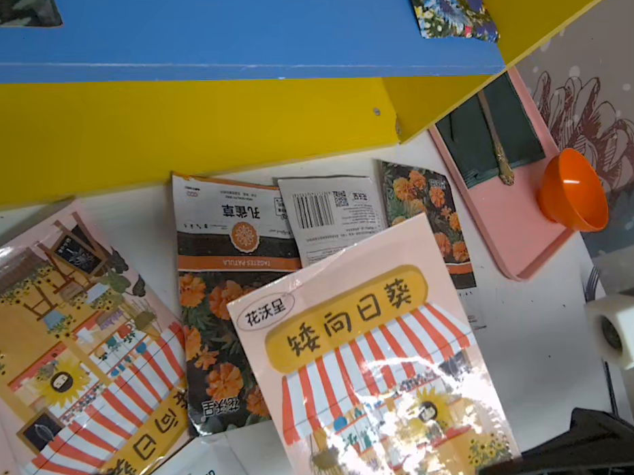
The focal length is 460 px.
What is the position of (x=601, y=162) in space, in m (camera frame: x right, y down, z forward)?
(0.463, -0.113, 0.720)

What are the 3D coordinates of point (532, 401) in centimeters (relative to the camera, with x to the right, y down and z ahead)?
(24.0, 17.1, 50.1)

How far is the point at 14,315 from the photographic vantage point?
0.28 m

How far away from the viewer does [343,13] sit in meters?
0.30

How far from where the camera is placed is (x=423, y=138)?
1.781 ft

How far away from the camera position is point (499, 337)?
0.50m

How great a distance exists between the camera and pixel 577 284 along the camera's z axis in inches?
24.86

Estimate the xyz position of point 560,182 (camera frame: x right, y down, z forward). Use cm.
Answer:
(31.8, -6.8, 58.2)

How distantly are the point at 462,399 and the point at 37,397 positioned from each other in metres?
0.24

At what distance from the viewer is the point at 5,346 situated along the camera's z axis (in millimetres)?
268

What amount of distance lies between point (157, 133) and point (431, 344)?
9.74 inches

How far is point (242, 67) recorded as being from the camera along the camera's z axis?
239 mm

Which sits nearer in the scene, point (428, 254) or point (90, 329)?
point (428, 254)

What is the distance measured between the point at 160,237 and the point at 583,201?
56.6 cm

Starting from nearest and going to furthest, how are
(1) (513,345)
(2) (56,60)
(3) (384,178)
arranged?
(2) (56,60) < (3) (384,178) < (1) (513,345)

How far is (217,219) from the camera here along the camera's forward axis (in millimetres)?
358

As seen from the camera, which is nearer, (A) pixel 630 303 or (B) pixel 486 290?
(A) pixel 630 303

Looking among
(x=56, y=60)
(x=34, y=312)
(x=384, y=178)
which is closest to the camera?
(x=56, y=60)

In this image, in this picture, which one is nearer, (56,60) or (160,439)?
(56,60)

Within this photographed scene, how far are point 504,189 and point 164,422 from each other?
48.9 cm

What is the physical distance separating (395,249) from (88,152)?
221mm

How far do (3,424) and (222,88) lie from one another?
0.27 metres

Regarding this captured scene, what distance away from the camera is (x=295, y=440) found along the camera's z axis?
0.756 feet
